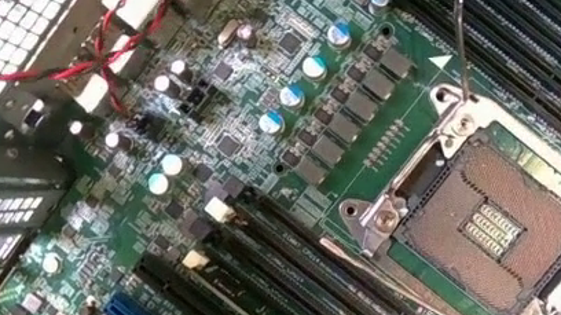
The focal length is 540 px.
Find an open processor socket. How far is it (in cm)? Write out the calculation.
Pixel: (491, 223)
Endpoints: (452, 281), (557, 149)
Apparent size = √((557 − 452)² + (281 − 149)²) = 169 px
Physical size ≈ 6.4 cm
Depth = focal length × physical size / apparent size = 540 × 6.4 / 169 = 20.4 cm
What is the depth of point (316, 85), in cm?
20.9
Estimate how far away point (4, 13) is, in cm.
15.6
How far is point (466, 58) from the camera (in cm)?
20.3
